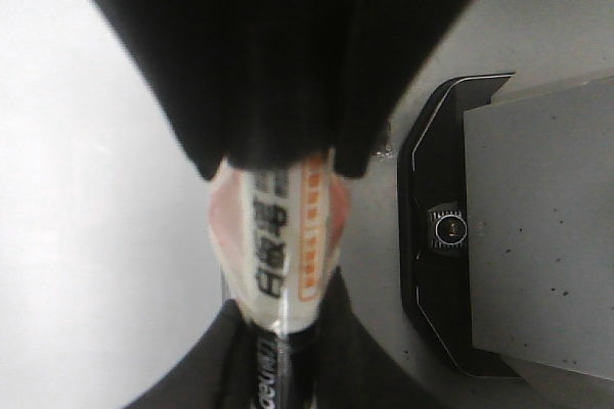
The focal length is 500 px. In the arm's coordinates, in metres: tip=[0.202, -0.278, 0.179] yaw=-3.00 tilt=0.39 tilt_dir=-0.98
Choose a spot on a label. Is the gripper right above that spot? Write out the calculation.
Label: at (281, 246)
Going straight down, the gripper lands at: (285, 368)
Gap right in the image ≈ 0.002 m
Gap up in the image ≈ 0.029 m
Image right, in the arm's axes = (cos(yaw), sin(yaw)) = (cos(-3.00), sin(-3.00)) = (-0.990, -0.141)
Image up, in the arm's axes = (-sin(yaw), cos(yaw)) = (0.141, -0.990)
Move = gap right × image right + gap up × image up = 0.002 × (-0.990, -0.141) + 0.029 × (0.141, -0.990) = (0.002, -0.029) m
New position = tip + move = (0.202, -0.278) + (0.002, -0.029) = (0.204, -0.307) m
Length of the move = √(0.002² + (-0.029)²) = 0.029 m
Lined up (within 0.02 m)? 0.029 ≥ 0.02, so no
